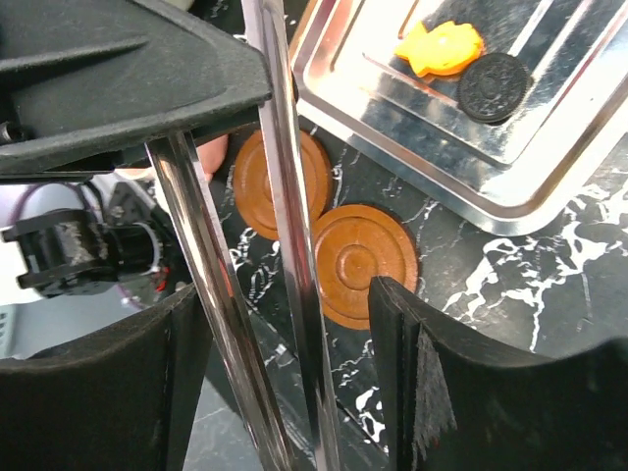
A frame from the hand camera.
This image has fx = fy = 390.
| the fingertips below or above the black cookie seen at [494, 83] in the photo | below |
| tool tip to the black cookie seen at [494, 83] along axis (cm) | 16.5 |
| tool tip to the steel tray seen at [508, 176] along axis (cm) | 12.6 |
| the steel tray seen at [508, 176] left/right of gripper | right |
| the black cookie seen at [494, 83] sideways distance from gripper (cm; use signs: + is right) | 13.4 |
